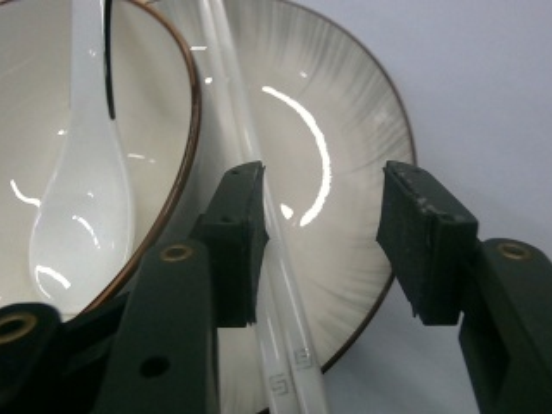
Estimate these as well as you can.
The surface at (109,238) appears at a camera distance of 13 cm.
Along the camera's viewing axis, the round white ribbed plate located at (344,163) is 14 cm out.
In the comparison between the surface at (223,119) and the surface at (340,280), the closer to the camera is the surface at (340,280).
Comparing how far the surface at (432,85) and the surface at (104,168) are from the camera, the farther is the surface at (432,85).
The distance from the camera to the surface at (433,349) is 12 cm.
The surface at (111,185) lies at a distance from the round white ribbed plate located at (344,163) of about 8 cm.
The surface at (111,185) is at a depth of 13 cm.
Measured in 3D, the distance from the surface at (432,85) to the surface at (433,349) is 11 cm.
